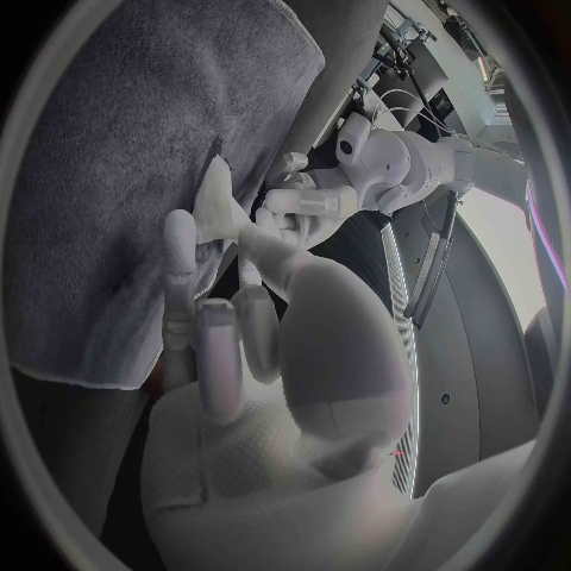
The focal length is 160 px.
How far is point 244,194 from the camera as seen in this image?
215 millimetres

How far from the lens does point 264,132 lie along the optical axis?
14.7 cm

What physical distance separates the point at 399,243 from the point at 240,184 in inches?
86.11

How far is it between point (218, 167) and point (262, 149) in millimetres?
92

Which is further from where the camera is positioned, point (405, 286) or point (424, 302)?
point (405, 286)

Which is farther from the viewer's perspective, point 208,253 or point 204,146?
point 208,253

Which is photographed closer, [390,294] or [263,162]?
[263,162]

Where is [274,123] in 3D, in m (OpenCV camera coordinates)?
(-0.008, -0.150, 0.148)

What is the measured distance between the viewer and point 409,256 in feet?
4.79

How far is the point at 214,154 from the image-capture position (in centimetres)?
10.1

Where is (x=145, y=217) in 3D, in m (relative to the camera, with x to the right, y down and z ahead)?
(-0.082, -0.033, 0.073)

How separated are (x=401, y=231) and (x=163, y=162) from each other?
2.39m

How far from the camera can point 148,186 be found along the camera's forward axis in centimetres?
6.2

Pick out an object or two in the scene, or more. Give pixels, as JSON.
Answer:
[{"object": "mask", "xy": [219, 200]}]

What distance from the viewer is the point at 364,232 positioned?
1.75 metres

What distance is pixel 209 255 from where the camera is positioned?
0.22m

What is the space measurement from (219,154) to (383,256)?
2147 mm

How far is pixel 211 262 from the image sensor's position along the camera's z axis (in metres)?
0.24
